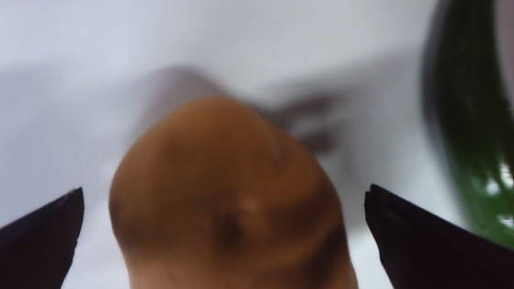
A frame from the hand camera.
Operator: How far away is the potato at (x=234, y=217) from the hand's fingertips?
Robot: It measures 3.4 centimetres.
